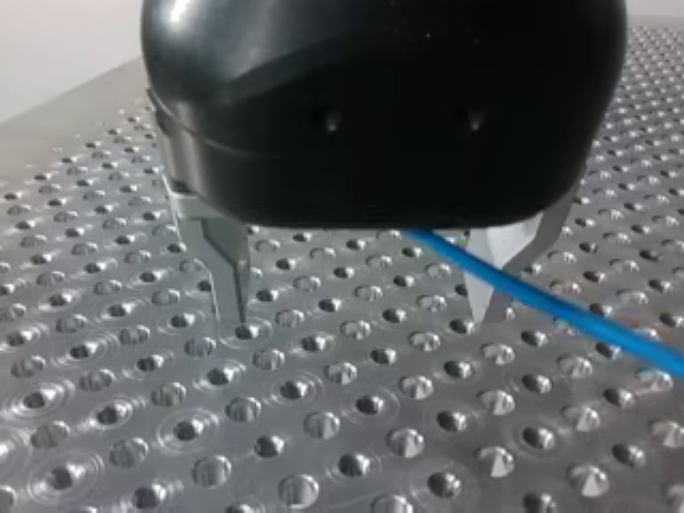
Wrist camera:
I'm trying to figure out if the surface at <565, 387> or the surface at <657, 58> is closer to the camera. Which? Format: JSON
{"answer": "surface at <565, 387>"}

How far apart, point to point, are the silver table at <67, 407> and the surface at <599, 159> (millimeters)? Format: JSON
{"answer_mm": 259}

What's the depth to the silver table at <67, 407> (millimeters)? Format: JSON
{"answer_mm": 156}

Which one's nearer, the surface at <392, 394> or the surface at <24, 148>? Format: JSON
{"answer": "surface at <392, 394>"}

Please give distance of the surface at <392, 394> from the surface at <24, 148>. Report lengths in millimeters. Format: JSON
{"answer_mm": 227}

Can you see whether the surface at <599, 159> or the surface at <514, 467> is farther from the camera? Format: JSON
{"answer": "surface at <599, 159>"}

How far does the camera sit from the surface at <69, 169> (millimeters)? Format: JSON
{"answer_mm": 282}

